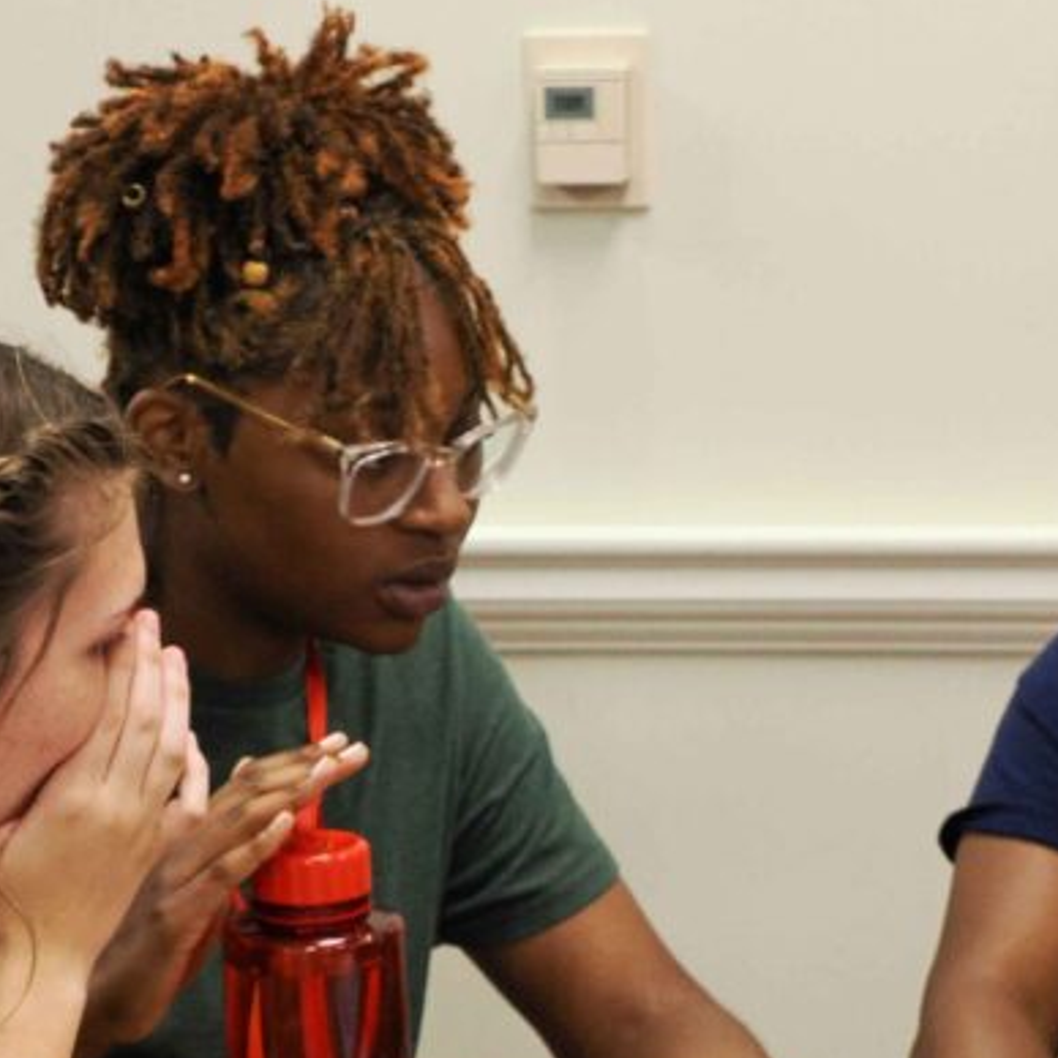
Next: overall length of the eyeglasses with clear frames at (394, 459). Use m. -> It measures roughly 0.15 meters.
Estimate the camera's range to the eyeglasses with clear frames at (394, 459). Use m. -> Close to 2.10 meters.
